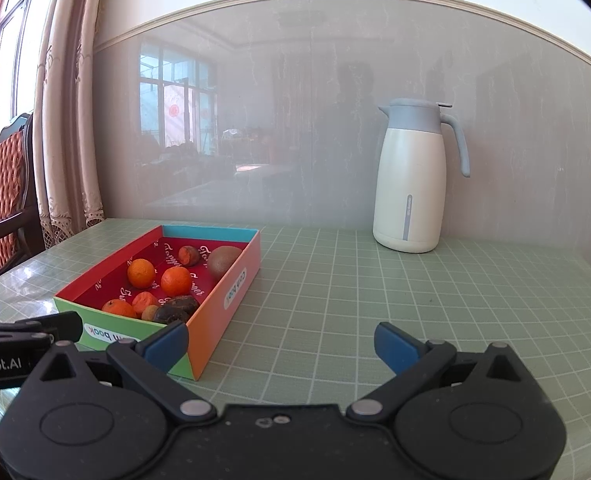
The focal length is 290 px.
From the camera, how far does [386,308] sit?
0.321m

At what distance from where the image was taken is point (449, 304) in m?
0.324

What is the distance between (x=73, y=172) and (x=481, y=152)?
1.013 meters

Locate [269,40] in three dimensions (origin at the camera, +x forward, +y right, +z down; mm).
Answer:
(516, -51, -431)

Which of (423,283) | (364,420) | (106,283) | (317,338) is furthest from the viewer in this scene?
(423,283)

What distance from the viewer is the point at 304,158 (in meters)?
0.590

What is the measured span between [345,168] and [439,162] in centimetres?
20.2

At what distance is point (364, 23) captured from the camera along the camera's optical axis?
466mm

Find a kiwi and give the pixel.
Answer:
(225, 259)

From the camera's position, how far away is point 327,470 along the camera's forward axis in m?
0.038

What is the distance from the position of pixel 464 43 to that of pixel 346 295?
576 mm

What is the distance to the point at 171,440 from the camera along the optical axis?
0.042m

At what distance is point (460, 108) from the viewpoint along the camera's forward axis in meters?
0.482

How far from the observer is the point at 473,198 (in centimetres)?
53.0

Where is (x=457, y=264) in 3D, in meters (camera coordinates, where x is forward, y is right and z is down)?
(0.431, 0.272, 0.037)

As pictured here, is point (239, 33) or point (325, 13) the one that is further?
point (239, 33)

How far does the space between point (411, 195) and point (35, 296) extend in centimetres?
61.2

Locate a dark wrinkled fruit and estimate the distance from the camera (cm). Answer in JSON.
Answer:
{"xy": [176, 309], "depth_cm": 25.3}

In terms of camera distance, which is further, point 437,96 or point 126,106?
point 126,106
